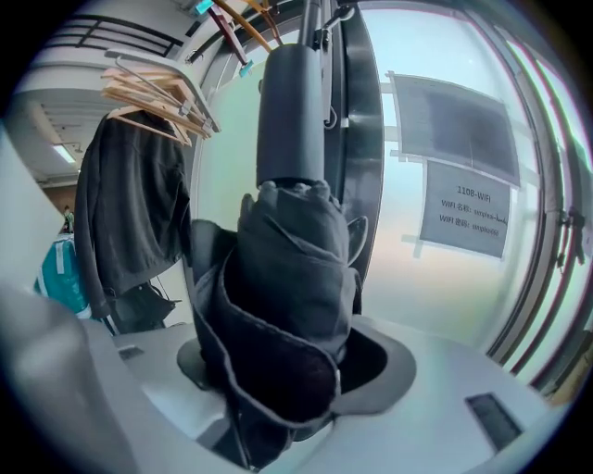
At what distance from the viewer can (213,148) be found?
0.66 meters

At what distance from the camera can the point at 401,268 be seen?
323 mm

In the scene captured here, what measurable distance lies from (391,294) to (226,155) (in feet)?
2.98

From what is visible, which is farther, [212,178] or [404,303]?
[212,178]

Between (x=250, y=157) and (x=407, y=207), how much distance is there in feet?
1.94

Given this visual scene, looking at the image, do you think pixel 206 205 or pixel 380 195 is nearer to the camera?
pixel 380 195

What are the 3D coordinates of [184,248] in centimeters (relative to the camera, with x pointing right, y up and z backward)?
(-60.8, -4.8, -64.0)

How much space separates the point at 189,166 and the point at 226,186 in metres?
0.39

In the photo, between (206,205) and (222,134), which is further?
(206,205)

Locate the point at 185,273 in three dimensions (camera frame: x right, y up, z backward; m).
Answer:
(-0.798, -0.244, -0.836)

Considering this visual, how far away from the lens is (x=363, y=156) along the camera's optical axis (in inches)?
12.33

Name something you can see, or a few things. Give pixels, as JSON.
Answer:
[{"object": "folded umbrella", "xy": [289, 269]}]

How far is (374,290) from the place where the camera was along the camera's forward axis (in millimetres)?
366

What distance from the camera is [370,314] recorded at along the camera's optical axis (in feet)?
1.25

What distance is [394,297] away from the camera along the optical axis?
340 mm

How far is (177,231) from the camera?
585mm

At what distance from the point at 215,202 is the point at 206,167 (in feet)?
0.87

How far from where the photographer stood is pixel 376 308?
369mm
